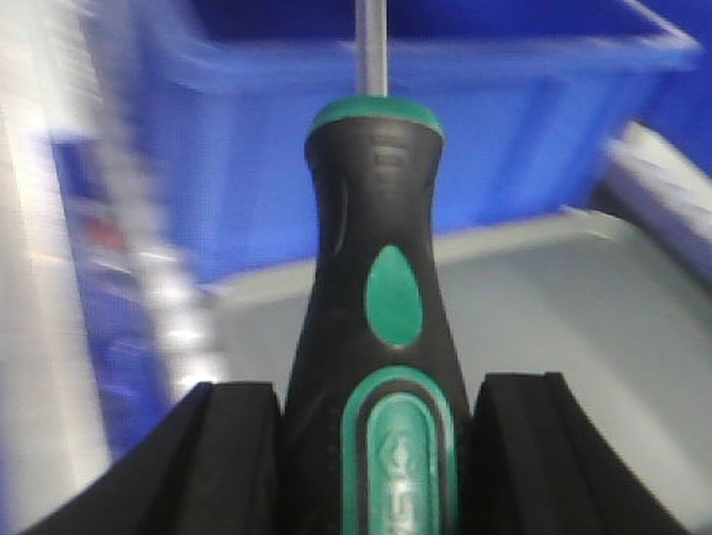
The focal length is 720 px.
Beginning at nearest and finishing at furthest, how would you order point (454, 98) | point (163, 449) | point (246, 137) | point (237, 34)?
point (163, 449)
point (246, 137)
point (454, 98)
point (237, 34)

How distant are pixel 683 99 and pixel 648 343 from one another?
30.3cm

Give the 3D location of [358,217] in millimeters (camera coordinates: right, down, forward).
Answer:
(0, -8, 115)

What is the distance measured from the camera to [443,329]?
0.11 m

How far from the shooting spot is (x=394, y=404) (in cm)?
9.8

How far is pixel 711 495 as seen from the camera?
40.5 cm

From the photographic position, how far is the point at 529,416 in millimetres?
98

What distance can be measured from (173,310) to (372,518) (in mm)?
374

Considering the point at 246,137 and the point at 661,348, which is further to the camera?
the point at 661,348

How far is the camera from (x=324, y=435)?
97mm

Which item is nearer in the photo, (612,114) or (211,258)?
(211,258)

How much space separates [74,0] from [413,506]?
718mm

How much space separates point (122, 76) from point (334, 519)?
1.598 feet

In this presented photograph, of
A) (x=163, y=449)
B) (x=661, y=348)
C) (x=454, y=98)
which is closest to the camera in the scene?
(x=163, y=449)

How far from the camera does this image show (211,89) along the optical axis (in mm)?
352

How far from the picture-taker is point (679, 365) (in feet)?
1.56

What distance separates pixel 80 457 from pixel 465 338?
237 millimetres

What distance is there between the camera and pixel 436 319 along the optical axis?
0.359 feet

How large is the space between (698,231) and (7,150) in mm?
521

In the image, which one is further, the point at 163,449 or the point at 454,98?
the point at 454,98

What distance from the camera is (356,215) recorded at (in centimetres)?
11.6

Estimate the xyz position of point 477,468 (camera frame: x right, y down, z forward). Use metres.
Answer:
(0.017, 0.029, 0.103)

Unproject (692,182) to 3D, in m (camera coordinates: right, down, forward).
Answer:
(0.325, -0.082, 0.683)
